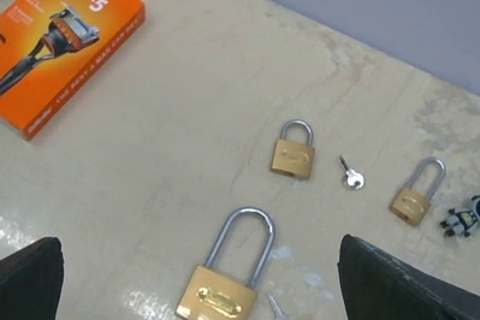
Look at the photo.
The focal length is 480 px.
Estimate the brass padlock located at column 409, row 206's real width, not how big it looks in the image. 27 mm
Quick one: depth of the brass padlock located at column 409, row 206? 437 mm
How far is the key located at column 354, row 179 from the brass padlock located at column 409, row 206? 56 mm
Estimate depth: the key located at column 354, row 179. 446 mm
